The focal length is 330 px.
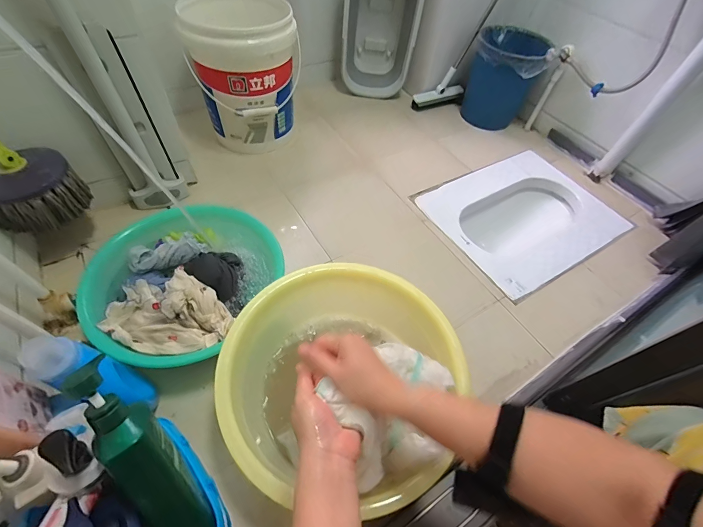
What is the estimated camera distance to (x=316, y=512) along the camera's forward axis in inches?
11.44

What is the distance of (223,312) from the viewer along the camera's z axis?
2.148 feet

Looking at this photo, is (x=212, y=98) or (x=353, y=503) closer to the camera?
(x=353, y=503)

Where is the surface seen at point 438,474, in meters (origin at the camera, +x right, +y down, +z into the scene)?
(0.114, 0.277, 0.440)

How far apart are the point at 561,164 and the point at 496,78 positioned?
0.413 m

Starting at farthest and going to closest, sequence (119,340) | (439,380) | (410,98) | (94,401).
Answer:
(410,98) > (119,340) > (439,380) > (94,401)

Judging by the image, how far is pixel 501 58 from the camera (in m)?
1.053

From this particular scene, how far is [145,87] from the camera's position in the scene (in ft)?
2.425

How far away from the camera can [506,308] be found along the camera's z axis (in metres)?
0.807

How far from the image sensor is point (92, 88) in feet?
2.163

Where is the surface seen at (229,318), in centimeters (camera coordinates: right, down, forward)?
(-23.8, 10.6, 65.1)

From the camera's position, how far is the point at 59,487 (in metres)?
0.368

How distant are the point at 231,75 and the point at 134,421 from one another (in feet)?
2.769

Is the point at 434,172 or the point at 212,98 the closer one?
the point at 212,98

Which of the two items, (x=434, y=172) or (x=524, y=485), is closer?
(x=524, y=485)

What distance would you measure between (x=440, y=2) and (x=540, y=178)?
66.6 cm

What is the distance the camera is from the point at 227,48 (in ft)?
2.762

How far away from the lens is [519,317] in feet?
2.622

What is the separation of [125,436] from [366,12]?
147.4 centimetres

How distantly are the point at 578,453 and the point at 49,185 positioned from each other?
3.049ft

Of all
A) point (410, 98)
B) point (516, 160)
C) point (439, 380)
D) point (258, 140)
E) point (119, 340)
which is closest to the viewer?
point (439, 380)

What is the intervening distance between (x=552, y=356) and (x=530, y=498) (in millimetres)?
552

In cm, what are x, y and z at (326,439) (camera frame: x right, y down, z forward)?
(-2.5, 17.3, 33.0)
